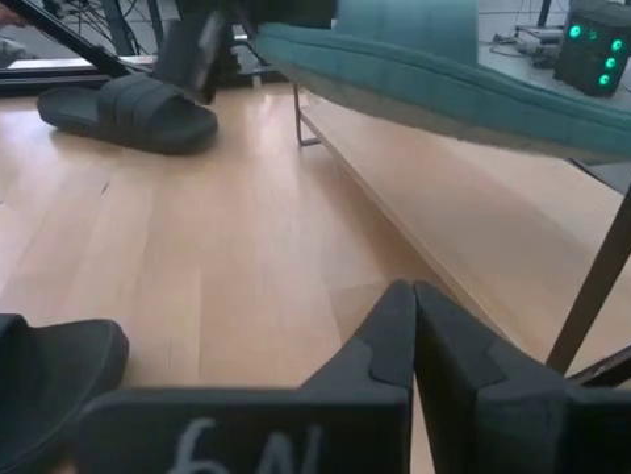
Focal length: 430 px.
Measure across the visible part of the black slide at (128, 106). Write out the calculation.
True size ~ 8.9 cm
Edges: (120, 143), (137, 74)
Size in pixels = sqrt((137 - 120)**2 + (143 - 74)**2) = 71 px
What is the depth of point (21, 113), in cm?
57.7
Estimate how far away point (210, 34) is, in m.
0.239
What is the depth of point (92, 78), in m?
0.640
